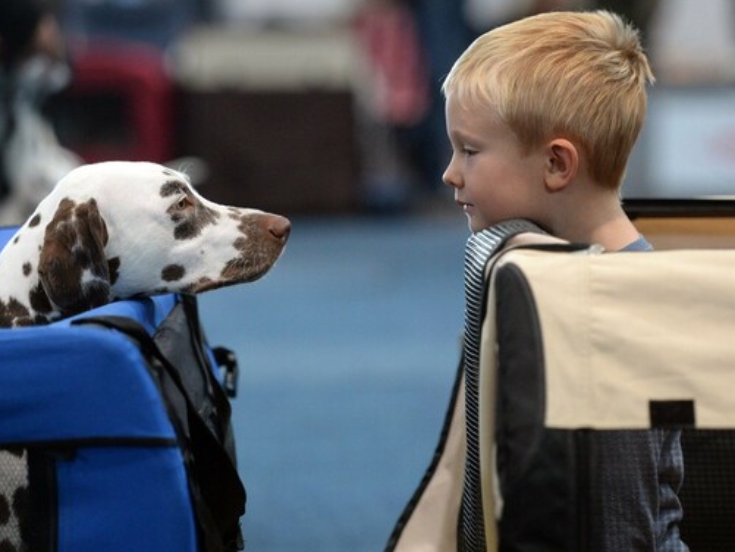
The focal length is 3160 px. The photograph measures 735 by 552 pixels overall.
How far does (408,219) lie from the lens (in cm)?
2613

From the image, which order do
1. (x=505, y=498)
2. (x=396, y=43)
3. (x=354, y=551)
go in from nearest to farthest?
(x=505, y=498) → (x=354, y=551) → (x=396, y=43)

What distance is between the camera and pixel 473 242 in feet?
17.4

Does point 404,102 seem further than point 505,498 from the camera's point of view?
Yes

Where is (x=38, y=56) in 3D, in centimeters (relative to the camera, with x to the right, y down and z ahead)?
(-133, -89, 1283)

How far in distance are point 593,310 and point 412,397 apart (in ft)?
24.7

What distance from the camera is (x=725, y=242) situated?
6.58 m

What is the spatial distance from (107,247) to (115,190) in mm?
115

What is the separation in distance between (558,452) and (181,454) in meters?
0.55

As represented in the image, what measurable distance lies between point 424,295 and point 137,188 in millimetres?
11628

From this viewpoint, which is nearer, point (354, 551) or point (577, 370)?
point (577, 370)

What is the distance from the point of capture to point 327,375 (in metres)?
13.2

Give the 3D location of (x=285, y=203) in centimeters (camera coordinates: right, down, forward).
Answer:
(-68, -60, 2601)

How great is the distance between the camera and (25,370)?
14.9ft

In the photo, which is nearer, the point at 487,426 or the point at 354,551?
the point at 487,426

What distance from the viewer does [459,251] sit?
21455 millimetres

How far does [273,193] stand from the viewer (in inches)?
1018

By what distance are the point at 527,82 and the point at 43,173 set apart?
7418mm

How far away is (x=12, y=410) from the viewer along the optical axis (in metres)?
4.60

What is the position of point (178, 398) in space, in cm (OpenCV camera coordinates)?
(-29, 19, 487)

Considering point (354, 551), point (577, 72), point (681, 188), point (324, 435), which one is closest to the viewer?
point (577, 72)

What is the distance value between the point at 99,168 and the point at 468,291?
3.29 ft

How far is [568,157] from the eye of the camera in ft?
18.5
